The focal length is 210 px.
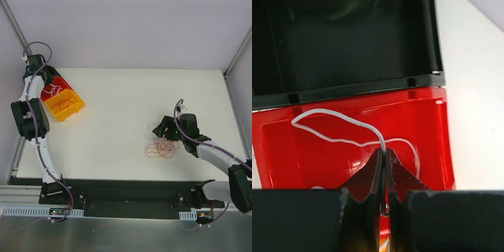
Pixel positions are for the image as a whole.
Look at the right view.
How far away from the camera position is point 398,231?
54 millimetres

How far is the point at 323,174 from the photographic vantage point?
0.233 meters

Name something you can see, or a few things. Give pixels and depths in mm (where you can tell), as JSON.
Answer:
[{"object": "red bin", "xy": [280, 152], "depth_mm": 170}, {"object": "white cable", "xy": [383, 140]}, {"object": "black bin", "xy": [322, 52], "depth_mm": 228}]

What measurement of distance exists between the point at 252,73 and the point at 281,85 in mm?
73

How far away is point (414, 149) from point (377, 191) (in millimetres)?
174

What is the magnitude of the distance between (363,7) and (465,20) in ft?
0.426

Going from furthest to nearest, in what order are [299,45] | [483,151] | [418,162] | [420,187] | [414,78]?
[483,151] > [418,162] > [299,45] > [414,78] > [420,187]

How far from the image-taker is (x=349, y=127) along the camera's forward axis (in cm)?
23.6

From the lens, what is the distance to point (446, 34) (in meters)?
0.254

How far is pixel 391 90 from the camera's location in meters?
0.162

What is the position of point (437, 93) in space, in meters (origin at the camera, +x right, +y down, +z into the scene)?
(0.053, -0.029, 0.183)

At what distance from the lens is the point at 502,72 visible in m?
0.270

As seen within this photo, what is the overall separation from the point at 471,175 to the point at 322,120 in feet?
0.671

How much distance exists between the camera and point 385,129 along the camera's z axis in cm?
24.0

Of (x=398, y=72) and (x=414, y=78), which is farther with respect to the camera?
(x=398, y=72)

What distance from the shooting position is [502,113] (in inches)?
10.79

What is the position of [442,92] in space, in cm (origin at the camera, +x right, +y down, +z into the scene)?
(6.4, -3.3, 20.0)

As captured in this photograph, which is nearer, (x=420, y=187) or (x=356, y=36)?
(x=420, y=187)
